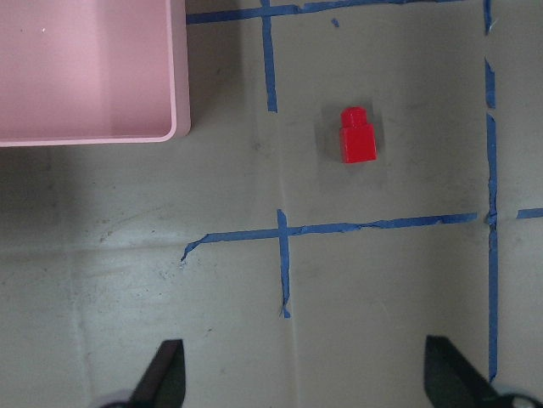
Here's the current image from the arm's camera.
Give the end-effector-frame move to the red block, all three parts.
7.4 cm right, 9.0 cm up and 25.5 cm forward
